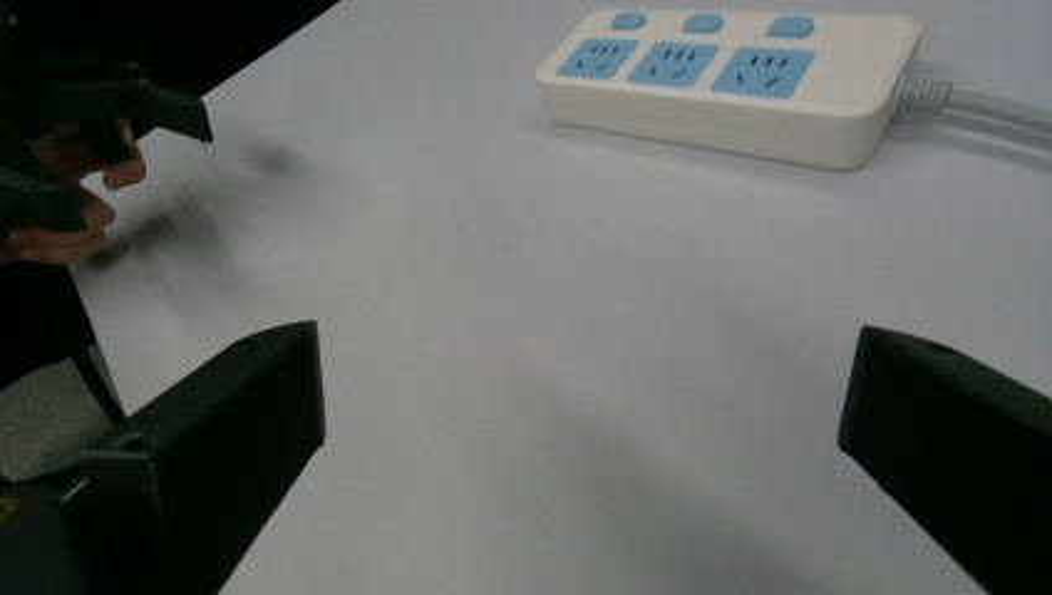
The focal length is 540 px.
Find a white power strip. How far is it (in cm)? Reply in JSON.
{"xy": [767, 85], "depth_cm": 22.5}
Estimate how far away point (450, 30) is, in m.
0.42
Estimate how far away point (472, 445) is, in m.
0.20
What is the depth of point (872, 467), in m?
0.09
